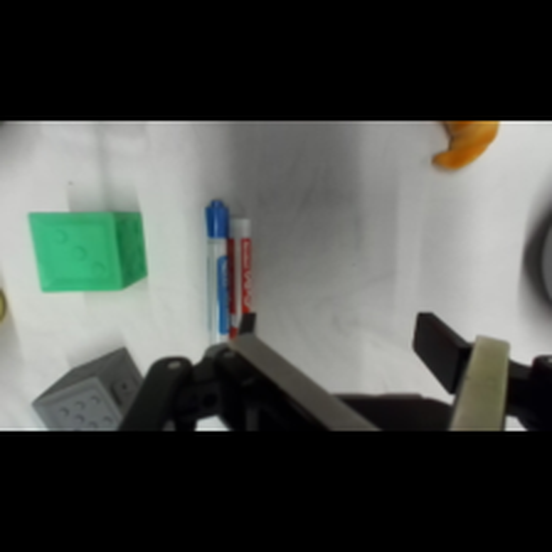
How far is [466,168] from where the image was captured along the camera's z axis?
26.0cm

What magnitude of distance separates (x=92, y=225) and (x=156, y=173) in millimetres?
70

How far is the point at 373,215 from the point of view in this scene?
262mm

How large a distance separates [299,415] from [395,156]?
0.803 ft

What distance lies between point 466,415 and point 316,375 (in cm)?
22.5

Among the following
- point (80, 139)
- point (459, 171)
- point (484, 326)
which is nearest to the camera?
point (80, 139)

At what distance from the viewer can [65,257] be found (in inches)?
8.14

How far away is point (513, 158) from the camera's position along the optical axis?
26.0cm

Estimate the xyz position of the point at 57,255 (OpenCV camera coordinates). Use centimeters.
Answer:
(-15.2, -1.7, 20.6)

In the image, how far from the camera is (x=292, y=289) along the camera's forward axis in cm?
27.1

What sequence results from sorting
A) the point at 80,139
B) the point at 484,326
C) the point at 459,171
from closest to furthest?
the point at 80,139 < the point at 459,171 < the point at 484,326

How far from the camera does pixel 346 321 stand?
0.921 feet

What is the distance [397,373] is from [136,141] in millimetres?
315

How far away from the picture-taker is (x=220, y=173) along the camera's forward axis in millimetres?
248

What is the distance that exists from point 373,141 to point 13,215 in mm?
304

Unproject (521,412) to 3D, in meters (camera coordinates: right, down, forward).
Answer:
(0.084, 0.046, 0.103)

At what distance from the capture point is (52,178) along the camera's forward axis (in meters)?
0.241

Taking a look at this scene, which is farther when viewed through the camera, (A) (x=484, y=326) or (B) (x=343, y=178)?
(A) (x=484, y=326)

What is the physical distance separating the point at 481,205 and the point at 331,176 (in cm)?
13.9

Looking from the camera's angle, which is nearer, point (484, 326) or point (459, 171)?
point (459, 171)

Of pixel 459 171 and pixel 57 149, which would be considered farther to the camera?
pixel 459 171

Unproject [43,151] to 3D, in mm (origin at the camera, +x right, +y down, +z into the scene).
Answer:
(-186, -102, 237)

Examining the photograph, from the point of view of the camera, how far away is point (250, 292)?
10.54 inches
